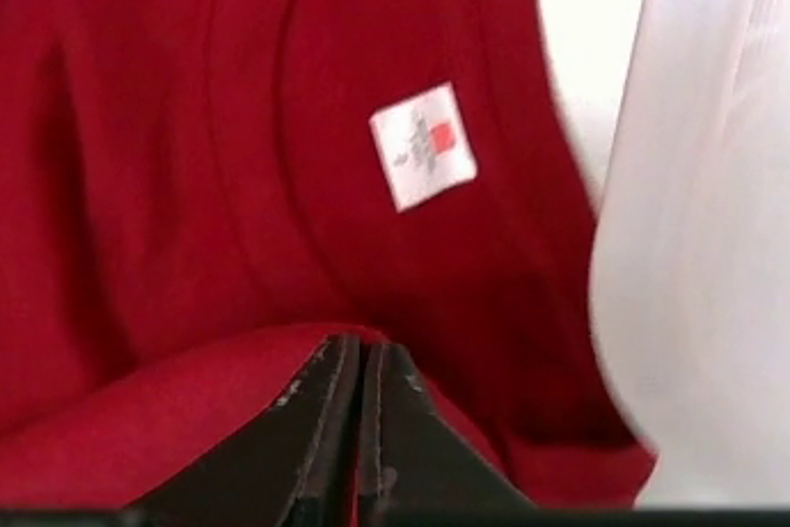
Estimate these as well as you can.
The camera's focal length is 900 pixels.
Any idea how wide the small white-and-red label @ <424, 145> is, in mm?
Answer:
About 23 mm
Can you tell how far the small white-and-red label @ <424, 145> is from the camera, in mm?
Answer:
About 239 mm
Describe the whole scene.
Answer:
Red fabric with visible seam lines fills most of the view, with a small white tag on it. A smooth, whitish object runs down the right side against a pale background. Dark gripper fingers reach in from the bottom edge over the cloth.
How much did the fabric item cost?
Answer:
Can't tell from the photo.
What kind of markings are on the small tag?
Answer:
A reddish patch and blurry grey print.
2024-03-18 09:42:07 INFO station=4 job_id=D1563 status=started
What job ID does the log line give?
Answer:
D1563
